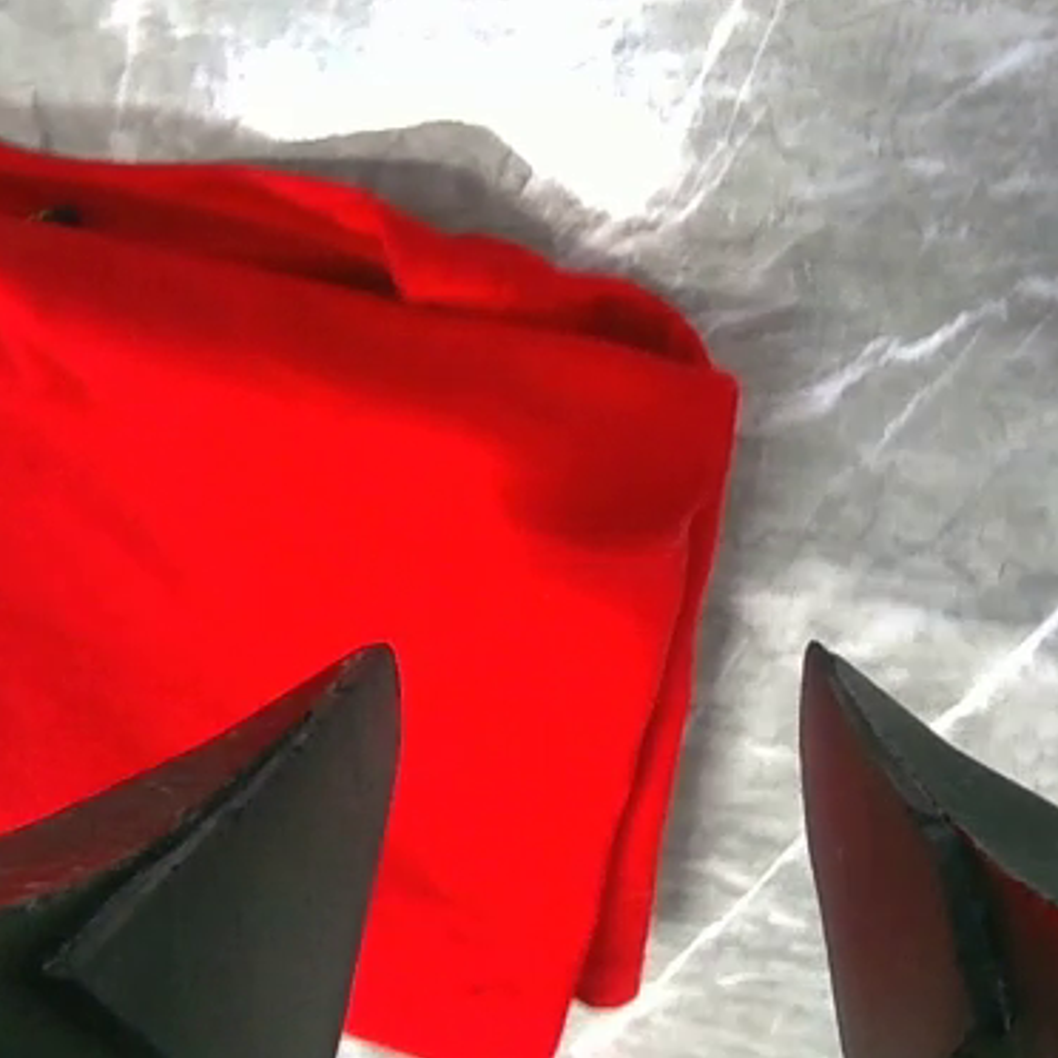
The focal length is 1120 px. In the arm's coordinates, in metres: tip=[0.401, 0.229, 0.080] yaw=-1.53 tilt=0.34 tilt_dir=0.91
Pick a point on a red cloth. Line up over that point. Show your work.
Red cloth: pixel (58, 490)
Going straight down, the gripper lands at: (640, 567)
Error right in the picture: about -0.115 m
Error up in the picture: about -0.013 m, ignoring height (the point only appears above the landing spot because of the viewpoint)
Picture right, in the arm's axes = (cos(yaw), sin(yaw)) = (cos(-1.53), sin(-1.53)) = (0.041, -0.999)
Picture up, in the arm's axes = (-sin(yaw), cos(yaw)) = (0.999, 0.041)
Move = error right * picture right + error up * picture up = -0.115 * (0.041, -0.999) + (-0.013) * (0.999, 0.041) = (-0.018, 0.114) m
Goal = tip + move = (0.401, 0.229) + (-0.018, 0.114) = (0.383, 0.343) m
Length of the move = sqrt((-0.018)^2 + 0.114^2) = 0.115 m
Lined up already (within 0.02 m)? 0.115 >= 0.02, so no
